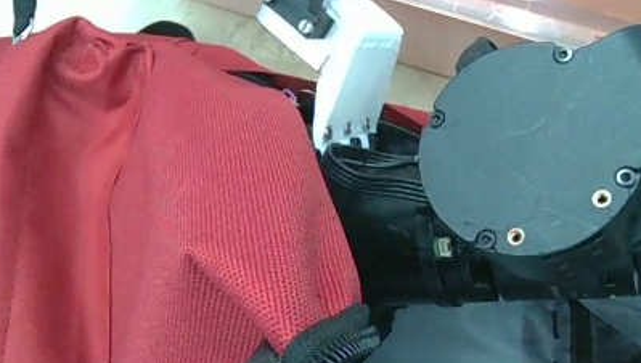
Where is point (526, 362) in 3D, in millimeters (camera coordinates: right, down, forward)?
(116, 102, 380)

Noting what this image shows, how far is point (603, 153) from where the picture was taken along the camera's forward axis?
6.42 inches

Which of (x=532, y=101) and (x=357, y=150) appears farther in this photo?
(x=357, y=150)

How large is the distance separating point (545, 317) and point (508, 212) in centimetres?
24.3

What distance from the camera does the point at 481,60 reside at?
0.603ft

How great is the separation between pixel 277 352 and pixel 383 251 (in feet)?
0.434

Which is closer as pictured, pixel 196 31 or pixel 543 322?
pixel 543 322

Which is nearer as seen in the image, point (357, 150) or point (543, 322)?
point (357, 150)

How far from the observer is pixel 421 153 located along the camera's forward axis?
18.4 cm

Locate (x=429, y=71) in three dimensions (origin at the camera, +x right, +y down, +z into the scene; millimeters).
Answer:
(75, -74, 478)

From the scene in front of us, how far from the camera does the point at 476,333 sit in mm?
390

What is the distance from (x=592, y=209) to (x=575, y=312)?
24.1 cm

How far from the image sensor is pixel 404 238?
0.249m

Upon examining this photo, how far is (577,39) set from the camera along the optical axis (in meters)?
0.352

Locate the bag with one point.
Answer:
(53, 214)

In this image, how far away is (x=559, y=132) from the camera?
0.169 meters

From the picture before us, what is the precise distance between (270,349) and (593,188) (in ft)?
0.282

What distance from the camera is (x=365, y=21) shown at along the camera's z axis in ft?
0.862
